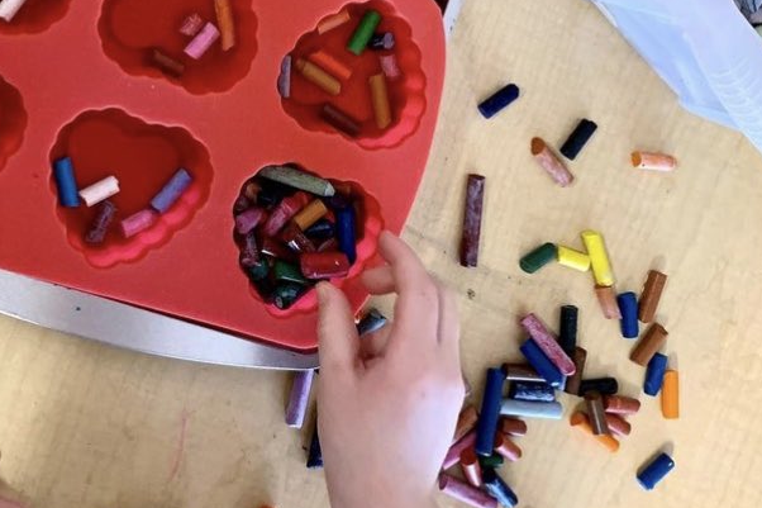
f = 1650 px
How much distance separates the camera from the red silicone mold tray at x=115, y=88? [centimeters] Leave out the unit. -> 72.6
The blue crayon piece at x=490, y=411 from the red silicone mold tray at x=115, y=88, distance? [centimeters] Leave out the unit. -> 24.1
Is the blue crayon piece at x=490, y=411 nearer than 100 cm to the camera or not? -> yes
